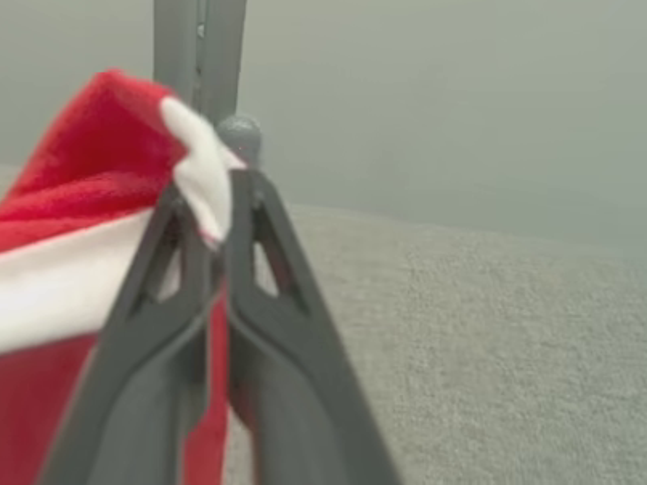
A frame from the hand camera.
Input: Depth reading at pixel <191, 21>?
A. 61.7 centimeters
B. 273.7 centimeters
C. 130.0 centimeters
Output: A.
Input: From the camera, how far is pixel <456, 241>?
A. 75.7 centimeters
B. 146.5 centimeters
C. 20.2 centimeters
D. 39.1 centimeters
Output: D.
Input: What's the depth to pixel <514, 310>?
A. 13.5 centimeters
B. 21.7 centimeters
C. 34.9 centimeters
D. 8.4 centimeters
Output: C.
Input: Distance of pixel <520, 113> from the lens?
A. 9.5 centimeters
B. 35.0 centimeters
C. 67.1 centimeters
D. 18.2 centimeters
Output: C.
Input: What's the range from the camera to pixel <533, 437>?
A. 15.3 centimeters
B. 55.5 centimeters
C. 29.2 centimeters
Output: C.
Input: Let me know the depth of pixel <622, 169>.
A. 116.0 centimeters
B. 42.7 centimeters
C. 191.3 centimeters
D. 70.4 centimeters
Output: D.
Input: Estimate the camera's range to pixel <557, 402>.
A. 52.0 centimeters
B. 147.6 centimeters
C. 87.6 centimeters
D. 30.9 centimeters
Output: D.
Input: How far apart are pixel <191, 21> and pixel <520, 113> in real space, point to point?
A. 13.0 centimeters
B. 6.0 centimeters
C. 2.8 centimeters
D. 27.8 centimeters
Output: D.
